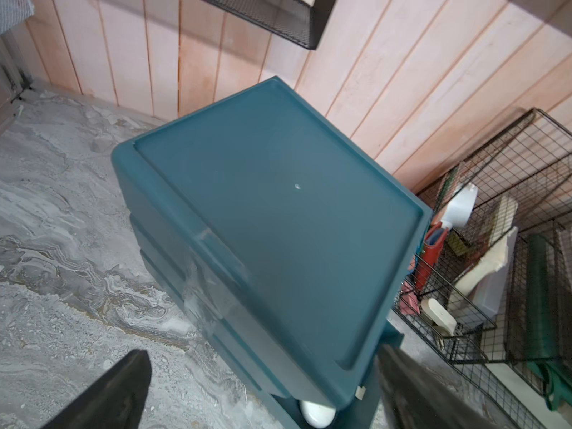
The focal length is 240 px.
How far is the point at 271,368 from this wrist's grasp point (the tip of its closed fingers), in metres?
0.092

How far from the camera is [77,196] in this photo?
331mm

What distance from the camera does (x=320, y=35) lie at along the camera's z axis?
0.239 metres

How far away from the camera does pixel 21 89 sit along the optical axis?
0.398m

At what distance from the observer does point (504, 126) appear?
1.585ft

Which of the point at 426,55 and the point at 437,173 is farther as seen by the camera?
the point at 437,173

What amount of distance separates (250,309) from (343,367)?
2.32 inches

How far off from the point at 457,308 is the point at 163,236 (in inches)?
19.12

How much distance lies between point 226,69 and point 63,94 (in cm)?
30.5

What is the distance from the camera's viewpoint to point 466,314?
423mm

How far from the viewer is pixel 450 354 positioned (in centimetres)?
43.0

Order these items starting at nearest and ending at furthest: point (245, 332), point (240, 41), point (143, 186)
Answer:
point (143, 186), point (245, 332), point (240, 41)

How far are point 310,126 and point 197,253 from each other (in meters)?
0.158

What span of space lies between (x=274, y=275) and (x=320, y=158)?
11.4 cm

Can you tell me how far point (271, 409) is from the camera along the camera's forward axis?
0.280m

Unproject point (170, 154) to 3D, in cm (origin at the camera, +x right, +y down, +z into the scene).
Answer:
(-8.1, -3.9, 16.2)

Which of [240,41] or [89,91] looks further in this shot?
[89,91]

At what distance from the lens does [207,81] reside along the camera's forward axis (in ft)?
1.383

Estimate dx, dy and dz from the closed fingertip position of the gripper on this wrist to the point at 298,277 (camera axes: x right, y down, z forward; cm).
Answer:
(1.6, -1.5, 5.9)

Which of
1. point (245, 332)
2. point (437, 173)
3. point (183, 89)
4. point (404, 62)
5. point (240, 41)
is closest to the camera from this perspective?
point (245, 332)

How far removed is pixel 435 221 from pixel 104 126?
1.981ft

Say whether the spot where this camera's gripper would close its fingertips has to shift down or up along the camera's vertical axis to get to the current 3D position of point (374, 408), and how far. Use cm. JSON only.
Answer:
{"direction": "down", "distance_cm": 15.9}

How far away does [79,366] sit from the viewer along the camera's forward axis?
9.71 inches

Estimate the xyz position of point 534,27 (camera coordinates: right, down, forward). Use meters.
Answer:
(0.335, -0.238, 0.368)

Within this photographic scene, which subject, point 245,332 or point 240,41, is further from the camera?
point 240,41

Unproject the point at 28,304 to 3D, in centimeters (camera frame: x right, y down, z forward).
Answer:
(-30.5, 10.0, 25.4)

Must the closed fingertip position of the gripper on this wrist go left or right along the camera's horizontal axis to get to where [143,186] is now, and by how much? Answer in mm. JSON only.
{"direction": "left", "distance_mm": 81}
